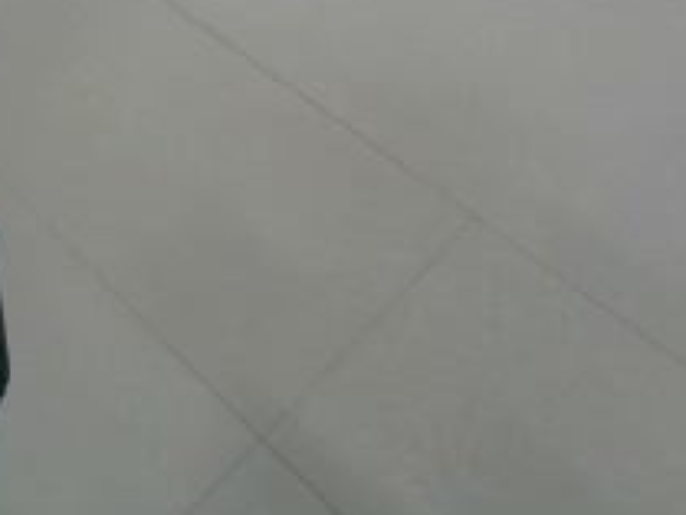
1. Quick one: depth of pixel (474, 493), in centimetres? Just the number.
18.6
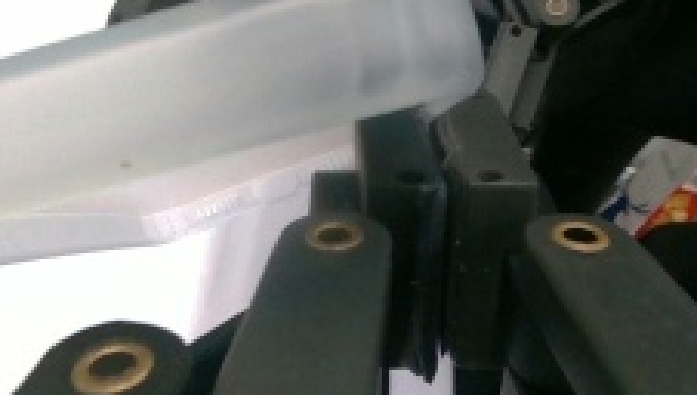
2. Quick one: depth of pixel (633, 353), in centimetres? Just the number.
6.1
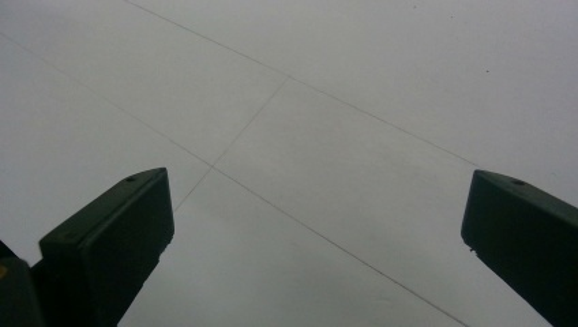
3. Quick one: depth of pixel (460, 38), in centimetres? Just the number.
24.2
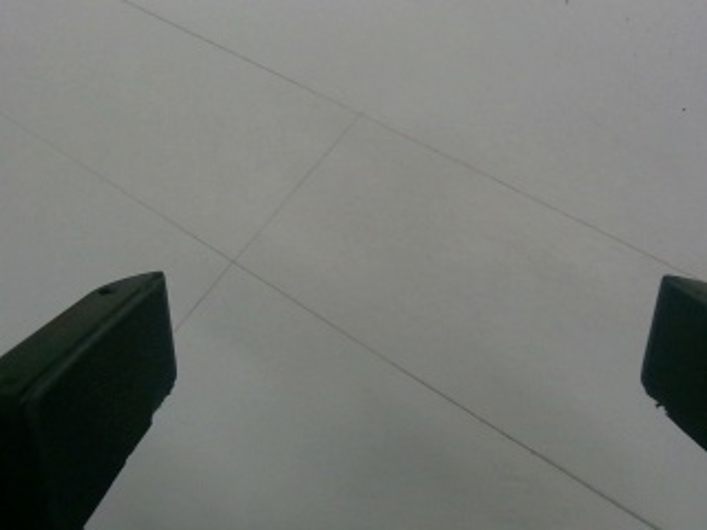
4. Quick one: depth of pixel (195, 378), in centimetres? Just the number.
17.6
